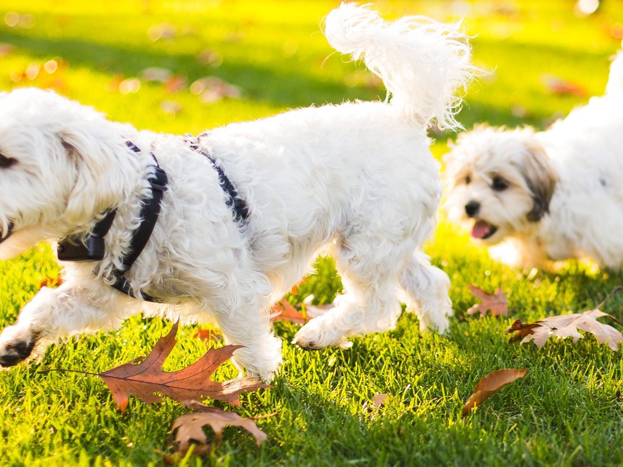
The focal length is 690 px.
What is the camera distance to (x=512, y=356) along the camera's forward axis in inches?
136

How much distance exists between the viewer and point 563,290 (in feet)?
15.3

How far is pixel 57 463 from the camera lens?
2.58 m

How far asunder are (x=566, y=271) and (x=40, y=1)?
634 inches

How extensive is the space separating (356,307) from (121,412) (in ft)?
4.24

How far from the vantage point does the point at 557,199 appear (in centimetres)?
503

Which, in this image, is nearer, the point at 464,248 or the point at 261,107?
the point at 464,248

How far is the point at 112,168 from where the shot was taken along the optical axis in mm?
2628

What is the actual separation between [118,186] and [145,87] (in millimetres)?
6481

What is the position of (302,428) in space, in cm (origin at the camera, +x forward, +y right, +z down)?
(284, -4, 80)

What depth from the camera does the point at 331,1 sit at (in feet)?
62.6

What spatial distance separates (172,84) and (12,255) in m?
6.31

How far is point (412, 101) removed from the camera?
367 cm

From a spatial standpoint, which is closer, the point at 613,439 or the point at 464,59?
the point at 613,439

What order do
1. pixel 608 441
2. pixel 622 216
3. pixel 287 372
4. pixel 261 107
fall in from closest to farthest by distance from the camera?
1. pixel 608 441
2. pixel 287 372
3. pixel 622 216
4. pixel 261 107

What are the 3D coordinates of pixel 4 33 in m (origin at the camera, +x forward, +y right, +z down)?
(11.80, -5.21, -3.40)

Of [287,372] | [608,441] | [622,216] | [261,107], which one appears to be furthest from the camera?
[261,107]

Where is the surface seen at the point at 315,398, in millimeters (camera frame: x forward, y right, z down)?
(3088, 18, 742)

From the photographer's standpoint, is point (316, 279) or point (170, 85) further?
point (170, 85)

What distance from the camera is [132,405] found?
3.00m

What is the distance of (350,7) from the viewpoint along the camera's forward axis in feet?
11.8

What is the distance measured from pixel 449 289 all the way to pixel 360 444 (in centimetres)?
191

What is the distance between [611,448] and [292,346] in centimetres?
161
